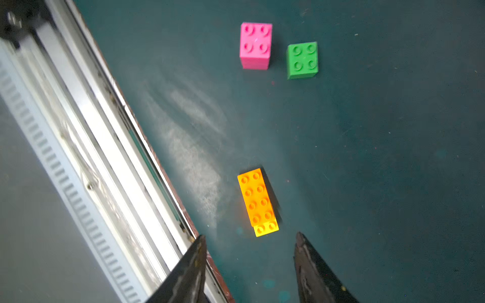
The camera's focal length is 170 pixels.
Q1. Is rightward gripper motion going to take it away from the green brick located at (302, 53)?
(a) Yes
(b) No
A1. (b) No

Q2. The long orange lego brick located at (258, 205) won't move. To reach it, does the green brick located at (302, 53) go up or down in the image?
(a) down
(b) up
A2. (a) down

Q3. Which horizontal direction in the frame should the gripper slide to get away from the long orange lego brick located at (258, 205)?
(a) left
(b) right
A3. (a) left

